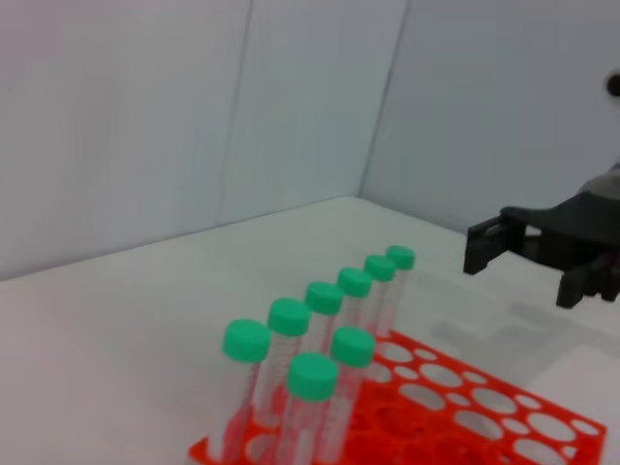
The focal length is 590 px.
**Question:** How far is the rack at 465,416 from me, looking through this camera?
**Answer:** about 0.371 meters

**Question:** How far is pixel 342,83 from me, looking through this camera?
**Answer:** about 0.823 meters

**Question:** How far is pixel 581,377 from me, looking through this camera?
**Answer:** about 0.559 meters

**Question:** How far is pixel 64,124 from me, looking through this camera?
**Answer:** about 0.490 meters

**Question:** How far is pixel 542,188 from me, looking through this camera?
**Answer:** about 0.861 meters

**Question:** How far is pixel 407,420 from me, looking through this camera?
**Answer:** about 0.338 meters

